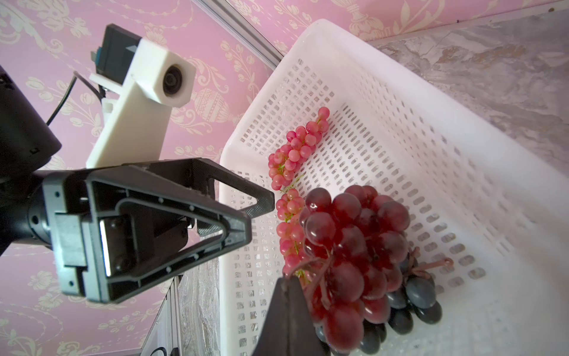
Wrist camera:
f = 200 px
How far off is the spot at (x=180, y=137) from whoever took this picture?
That's 0.553 m.

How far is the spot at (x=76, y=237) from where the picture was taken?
I'd say 0.103 m.

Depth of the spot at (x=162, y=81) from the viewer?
It's about 0.132 m away.

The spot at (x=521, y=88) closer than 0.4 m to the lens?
Yes

